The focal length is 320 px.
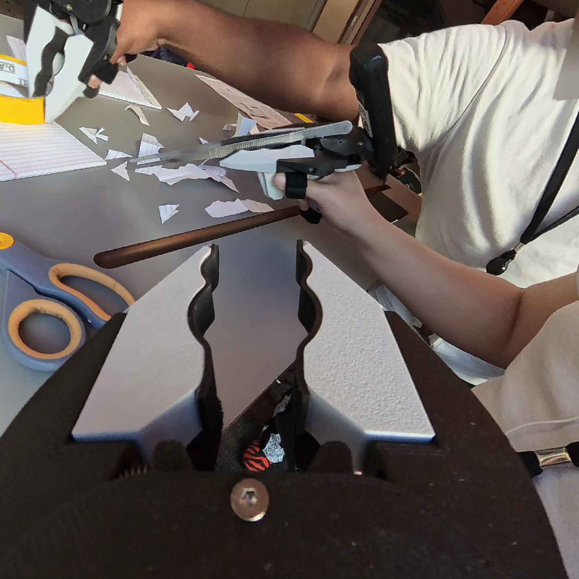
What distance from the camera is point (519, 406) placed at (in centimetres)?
27.1

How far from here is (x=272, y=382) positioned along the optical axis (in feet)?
0.880

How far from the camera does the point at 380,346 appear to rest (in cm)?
8.5

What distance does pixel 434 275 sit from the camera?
42.5 cm

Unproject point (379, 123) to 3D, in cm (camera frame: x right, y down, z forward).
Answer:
(8.7, -16.7, 32.3)

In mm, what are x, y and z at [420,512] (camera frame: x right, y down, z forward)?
(19, 33, 52)

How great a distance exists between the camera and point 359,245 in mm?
418

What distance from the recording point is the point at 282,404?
340 mm

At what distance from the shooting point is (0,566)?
0.138 feet

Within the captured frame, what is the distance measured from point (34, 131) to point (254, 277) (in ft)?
0.955

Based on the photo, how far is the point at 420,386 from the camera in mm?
76

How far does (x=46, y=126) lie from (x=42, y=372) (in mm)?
315

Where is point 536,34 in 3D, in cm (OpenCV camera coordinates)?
(34.4, -36.1, 47.2)

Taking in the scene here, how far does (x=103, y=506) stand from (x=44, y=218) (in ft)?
0.954

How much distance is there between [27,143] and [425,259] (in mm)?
470

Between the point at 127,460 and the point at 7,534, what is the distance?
0.019 m

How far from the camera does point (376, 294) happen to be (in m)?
0.529
